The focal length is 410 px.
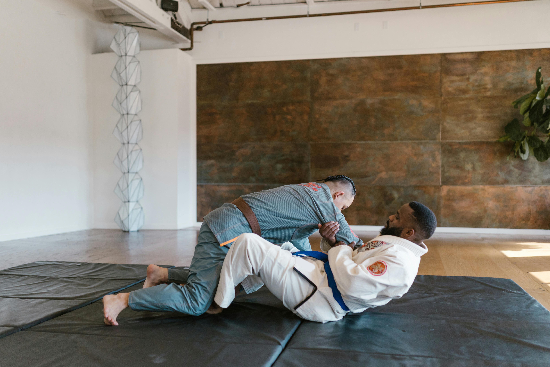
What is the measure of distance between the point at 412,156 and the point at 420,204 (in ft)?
15.0

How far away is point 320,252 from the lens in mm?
2070

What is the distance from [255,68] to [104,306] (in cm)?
545

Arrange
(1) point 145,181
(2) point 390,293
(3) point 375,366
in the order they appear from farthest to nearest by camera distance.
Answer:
(1) point 145,181 > (2) point 390,293 > (3) point 375,366

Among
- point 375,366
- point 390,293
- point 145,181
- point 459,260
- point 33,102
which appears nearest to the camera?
point 375,366

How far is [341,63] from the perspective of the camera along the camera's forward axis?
649cm

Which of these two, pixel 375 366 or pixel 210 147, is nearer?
pixel 375 366

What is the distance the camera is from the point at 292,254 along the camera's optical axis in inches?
82.6

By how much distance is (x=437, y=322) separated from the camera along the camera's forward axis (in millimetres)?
2035

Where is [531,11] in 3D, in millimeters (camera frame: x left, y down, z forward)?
(-3754, -2512, 5949)

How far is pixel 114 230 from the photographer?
21.4 ft

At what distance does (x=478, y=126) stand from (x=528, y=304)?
14.5ft

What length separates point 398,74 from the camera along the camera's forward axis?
20.7ft

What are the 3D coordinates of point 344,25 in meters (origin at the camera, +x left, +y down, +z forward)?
(-1.11, -2.51, 6.44)

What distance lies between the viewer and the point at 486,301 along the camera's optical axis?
7.98ft

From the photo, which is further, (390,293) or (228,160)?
(228,160)

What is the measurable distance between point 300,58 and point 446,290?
485 centimetres

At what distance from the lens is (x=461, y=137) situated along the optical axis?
6.20m

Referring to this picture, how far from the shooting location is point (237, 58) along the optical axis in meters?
6.82

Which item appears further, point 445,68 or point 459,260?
point 445,68

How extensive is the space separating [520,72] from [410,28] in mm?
1733

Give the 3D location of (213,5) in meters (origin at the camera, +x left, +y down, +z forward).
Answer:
(1.04, -3.02, 6.91)

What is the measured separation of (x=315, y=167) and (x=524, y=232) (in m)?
3.29
